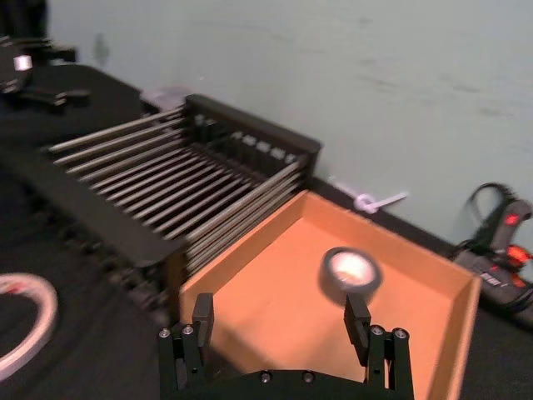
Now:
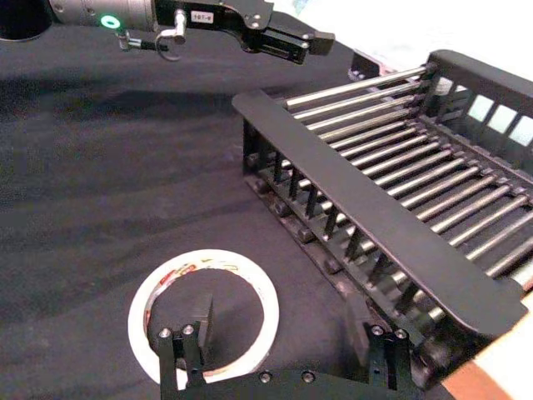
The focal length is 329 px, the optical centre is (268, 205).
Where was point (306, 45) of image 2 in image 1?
[61, 102]
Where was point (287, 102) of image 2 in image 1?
[51, 147]
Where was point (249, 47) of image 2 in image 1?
[13, 105]
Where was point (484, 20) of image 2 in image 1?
[227, 71]
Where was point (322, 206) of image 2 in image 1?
hidden
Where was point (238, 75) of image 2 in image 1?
[33, 126]
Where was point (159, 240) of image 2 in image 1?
out of view
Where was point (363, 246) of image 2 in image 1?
hidden
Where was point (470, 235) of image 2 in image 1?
[216, 221]
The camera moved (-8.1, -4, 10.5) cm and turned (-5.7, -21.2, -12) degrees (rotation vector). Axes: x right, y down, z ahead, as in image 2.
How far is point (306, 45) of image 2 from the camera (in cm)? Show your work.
In image 1: (61, 102)
Lens distortion: small
Without the rotation = (61, 102) rotated by (5.7, 21.2, 12) degrees = (224, 55)
Shift in x = 224 - 306 = -82 px
Pixels from centre = 224 - 268 = -44 px
Depth = (focal length × move right - pixels from centre × move ahead) / shift = (329 × (-8.1) - (-44) × 10.5) / (-82) = (-2664.9 - (-462)) / (-82) = -2202.9 / (-82) = 26.9 cm
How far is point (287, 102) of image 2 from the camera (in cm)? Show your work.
In image 1: (51, 147)
Lens distortion: small
Without the rotation = (51, 147) rotated by (5.7, 21.2, 12) degrees = (210, 96)
Shift in x = 210 - 287 = -77 px
Pixels from centre = 210 - 268 = -58 px
Depth = (focal length × move right - pixels from centre × move ahead) / shift = (329 × (-8.1) - (-58) × 10.5) / (-77) = (-2664.9 - (-609)) / (-77) = -2055.9 / (-77) = 26.7 cm
